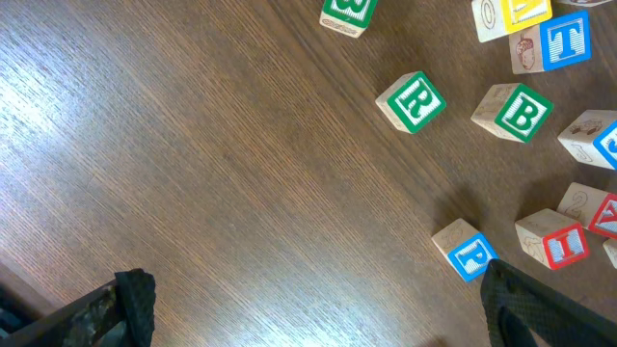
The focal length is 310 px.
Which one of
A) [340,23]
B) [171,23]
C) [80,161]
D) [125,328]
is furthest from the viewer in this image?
[80,161]

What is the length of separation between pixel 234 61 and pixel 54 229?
204 mm

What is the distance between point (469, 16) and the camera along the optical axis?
222 millimetres

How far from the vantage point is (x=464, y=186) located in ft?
0.823

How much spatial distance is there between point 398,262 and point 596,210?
0.147 meters

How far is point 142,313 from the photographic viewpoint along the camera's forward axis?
3.49 inches

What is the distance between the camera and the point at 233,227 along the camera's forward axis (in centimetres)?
25.7

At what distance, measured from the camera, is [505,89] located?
215 millimetres

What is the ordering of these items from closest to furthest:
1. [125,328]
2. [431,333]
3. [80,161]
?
1. [125,328]
2. [80,161]
3. [431,333]

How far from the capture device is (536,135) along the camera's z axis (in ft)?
0.794

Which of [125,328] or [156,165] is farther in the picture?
[156,165]

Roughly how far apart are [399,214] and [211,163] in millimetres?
156

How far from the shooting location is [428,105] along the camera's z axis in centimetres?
20.6

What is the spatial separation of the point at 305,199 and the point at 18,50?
23.3cm

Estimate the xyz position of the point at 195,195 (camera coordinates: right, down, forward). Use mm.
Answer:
(-91, 17, 249)

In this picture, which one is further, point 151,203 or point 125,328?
point 151,203

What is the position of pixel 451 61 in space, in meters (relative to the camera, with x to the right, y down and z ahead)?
(0.105, -0.083, 0.228)

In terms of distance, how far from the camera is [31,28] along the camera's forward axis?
0.219 metres

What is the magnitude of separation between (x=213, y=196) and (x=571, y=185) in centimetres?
28.8

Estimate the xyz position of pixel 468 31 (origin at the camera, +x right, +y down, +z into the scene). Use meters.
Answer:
(0.115, -0.103, 0.224)

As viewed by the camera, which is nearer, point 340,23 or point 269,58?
point 340,23

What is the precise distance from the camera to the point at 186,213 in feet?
0.830

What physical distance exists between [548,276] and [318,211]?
0.210 m
